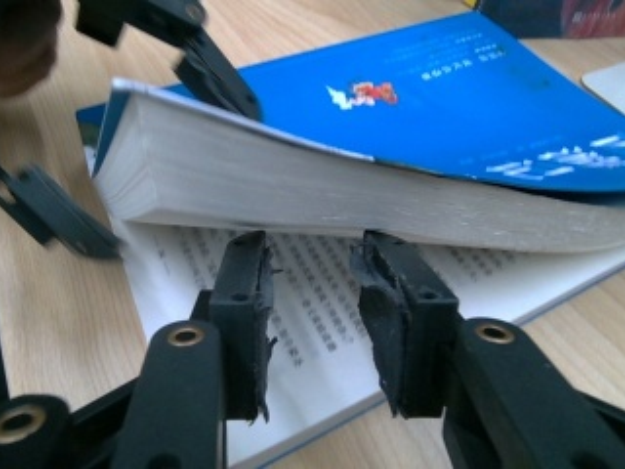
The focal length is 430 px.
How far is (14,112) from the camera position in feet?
0.74

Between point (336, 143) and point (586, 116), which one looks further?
point (586, 116)

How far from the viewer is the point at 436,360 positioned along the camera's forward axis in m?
0.08

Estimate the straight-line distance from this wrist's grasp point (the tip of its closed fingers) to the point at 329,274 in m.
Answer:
0.07

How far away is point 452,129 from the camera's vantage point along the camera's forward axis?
0.20m

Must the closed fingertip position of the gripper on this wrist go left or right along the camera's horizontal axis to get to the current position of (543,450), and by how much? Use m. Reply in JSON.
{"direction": "right", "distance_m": 0.025}

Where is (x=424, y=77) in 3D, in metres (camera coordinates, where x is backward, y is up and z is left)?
(-0.224, 0.082, -0.058)

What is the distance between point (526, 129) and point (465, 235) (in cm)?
8.6

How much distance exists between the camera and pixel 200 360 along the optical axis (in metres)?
0.06

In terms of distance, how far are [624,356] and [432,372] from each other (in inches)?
5.79

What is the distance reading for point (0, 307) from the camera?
16.1 centimetres

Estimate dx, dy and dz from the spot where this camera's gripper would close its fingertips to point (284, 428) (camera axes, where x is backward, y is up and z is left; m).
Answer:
(-0.034, -0.061, 0.010)

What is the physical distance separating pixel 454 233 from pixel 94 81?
22.8cm

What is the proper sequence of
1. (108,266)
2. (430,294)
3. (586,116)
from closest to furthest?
1. (430,294)
2. (108,266)
3. (586,116)

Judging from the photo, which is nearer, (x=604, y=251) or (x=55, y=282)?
(x=55, y=282)

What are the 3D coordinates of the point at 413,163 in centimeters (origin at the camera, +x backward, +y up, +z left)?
(-18.4, 3.0, -4.2)

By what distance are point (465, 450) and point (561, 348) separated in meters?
0.13

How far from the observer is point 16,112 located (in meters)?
0.23

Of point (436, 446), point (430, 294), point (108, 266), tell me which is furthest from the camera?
point (108, 266)

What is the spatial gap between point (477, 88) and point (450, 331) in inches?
7.12

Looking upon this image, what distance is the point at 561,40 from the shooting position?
320 mm

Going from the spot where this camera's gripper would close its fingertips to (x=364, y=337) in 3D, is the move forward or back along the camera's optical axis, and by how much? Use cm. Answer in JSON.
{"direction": "forward", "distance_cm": 5.6}

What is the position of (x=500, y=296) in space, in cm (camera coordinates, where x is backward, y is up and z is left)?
(-18.3, -2.6, -7.8)

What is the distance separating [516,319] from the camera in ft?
0.58

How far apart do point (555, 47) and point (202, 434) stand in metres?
0.36

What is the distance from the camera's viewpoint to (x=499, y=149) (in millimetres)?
193
